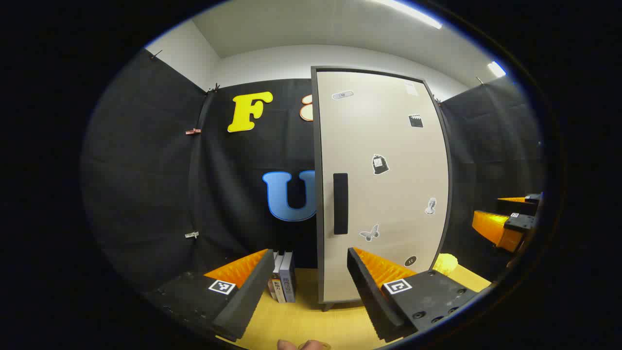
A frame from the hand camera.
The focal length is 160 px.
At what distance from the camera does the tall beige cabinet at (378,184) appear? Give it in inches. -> 13.0 inches
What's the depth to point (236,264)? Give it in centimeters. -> 10.3 centimeters
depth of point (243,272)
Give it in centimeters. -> 9.1 centimeters
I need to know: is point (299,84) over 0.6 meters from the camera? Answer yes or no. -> yes
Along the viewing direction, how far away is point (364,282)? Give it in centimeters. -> 8.1 centimeters
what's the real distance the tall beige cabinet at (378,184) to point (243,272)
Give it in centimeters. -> 32.4 centimeters
